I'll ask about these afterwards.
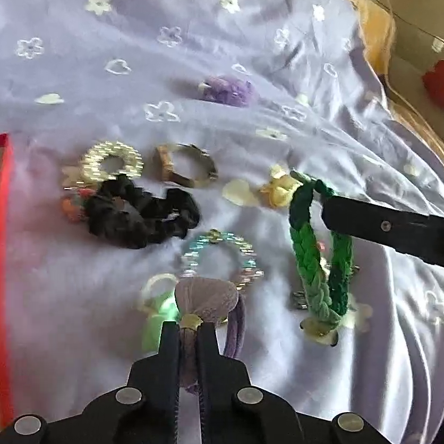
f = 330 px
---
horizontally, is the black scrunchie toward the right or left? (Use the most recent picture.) left
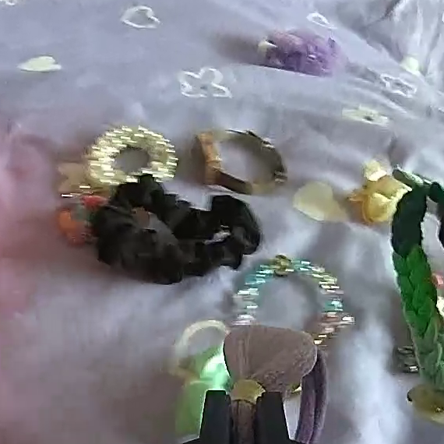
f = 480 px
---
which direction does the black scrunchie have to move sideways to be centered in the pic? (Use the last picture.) right
